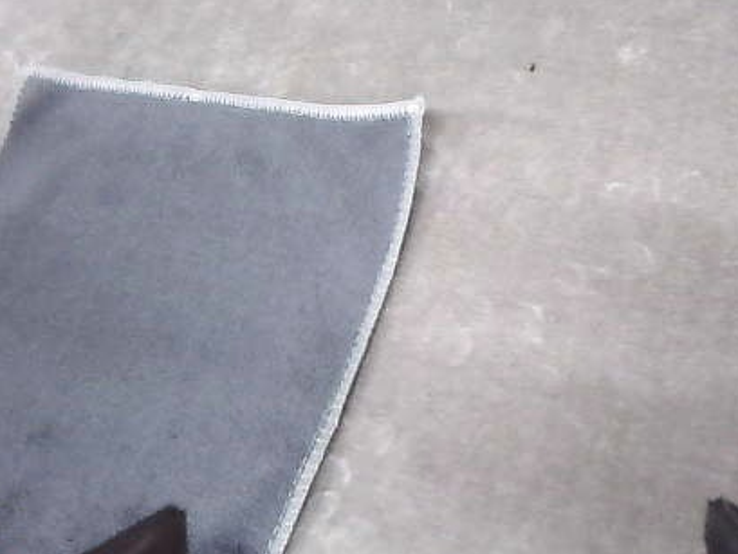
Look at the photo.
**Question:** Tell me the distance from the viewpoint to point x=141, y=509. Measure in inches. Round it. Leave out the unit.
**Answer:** 12

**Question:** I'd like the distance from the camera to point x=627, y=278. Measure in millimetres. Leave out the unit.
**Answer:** 282

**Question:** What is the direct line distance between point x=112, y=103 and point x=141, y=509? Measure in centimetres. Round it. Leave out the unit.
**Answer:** 21

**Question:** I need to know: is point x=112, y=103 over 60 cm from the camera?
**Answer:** No

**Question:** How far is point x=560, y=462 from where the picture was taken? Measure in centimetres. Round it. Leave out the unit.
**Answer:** 26

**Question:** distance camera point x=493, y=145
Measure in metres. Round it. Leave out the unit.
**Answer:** 0.33

